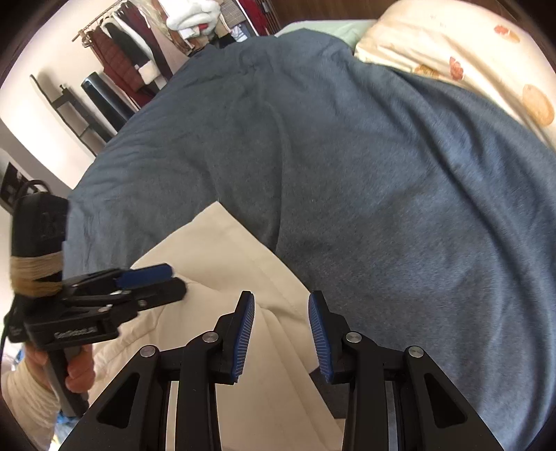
the wide blue-grey bedcover at x=347, y=166 camera depth:
7.9 inches
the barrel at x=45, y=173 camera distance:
barrel not found
the surface at x=250, y=231-the surface at x=141, y=180 closer to camera:
the surface at x=250, y=231
